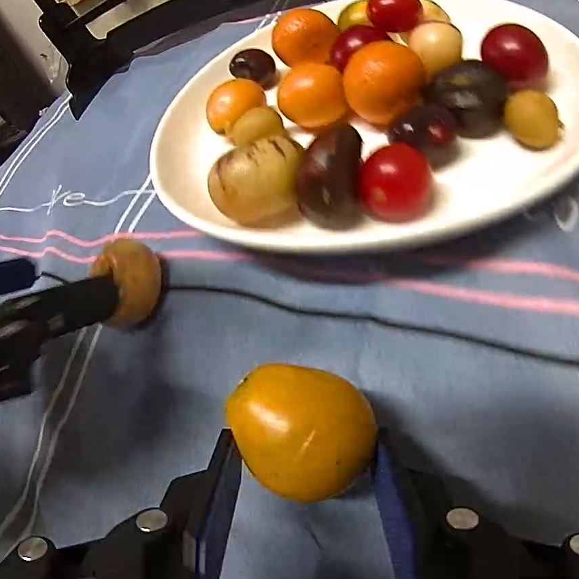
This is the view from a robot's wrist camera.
Query: Is the red tomato-like fruit near 395,177 most distant from the right or left edge of the photo?
a: right
b: left
Result: b
Query: Put a dot at the midpoint of the big yellow-orange fruit near 305,429 and the red tomato-like fruit near 395,177: is the red tomato-like fruit near 395,177 to the dot's right or left?
a: left
b: right
Result: b
Query: To crop the big yellow-orange fruit near 305,429 out of the photo while keeping the red tomato-like fruit near 395,177, which edge should you trim from: bottom or top?
a: top
b: bottom
Result: b
